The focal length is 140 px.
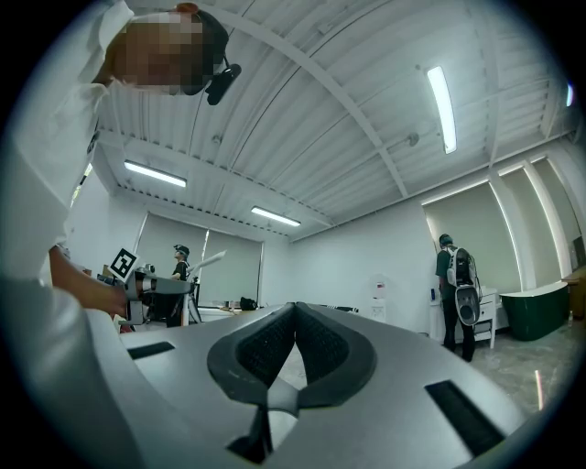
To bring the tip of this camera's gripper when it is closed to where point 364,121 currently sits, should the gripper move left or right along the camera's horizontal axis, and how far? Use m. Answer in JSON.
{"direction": "right", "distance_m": 0.745}

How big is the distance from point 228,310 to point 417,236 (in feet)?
15.154

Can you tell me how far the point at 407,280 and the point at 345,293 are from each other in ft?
4.576

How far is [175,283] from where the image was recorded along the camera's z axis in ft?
0.772

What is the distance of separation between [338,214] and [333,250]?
3.096 feet

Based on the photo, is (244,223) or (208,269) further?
(244,223)

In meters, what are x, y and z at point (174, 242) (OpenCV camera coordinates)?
(-3.143, 0.177, 2.902)

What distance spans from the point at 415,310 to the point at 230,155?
394.4 centimetres

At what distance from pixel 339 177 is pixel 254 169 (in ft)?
4.704

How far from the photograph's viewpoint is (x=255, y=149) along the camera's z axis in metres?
1.729

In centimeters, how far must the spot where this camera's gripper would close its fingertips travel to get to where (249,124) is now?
195.8

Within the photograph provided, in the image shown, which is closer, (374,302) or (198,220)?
(374,302)

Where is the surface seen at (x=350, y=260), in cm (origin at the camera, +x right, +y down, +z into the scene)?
(128.4, 59.6, 312.7)

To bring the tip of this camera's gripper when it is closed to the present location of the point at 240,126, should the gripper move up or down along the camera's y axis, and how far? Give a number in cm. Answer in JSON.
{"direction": "up", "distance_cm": 139.7}

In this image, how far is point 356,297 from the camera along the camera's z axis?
2756 mm

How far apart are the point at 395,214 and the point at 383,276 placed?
1290 millimetres

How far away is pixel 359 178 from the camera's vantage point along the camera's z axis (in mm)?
2197

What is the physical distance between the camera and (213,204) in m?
3.079

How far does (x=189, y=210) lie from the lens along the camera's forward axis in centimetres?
316.6

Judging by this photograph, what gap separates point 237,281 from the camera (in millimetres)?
3772

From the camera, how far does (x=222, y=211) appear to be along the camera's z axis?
3.380 m

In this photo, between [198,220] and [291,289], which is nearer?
[198,220]

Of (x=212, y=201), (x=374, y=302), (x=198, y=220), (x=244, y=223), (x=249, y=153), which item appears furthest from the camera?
(x=244, y=223)

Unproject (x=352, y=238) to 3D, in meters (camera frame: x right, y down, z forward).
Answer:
(1.378, 0.077, 3.206)

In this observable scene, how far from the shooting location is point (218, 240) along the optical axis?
3.681 m

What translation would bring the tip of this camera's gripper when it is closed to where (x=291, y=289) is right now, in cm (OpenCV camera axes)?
(-13.8, 173.3, 432.7)

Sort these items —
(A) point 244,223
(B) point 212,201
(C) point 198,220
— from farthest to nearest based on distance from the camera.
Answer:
(A) point 244,223 > (C) point 198,220 > (B) point 212,201
